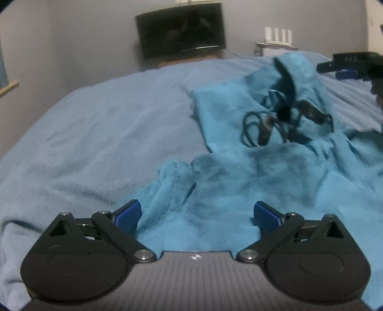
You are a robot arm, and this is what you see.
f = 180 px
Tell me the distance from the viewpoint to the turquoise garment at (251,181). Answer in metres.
Depth: 0.197 m.

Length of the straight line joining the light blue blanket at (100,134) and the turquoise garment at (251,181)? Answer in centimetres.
About 32.8 cm apart.

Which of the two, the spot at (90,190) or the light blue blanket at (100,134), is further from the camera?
The light blue blanket at (100,134) is the farther one.

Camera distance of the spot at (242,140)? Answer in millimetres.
It's 272 mm away.

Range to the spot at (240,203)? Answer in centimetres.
The camera is 18.7 cm from the spot at (240,203).

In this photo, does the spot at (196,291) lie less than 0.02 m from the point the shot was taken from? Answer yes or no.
no

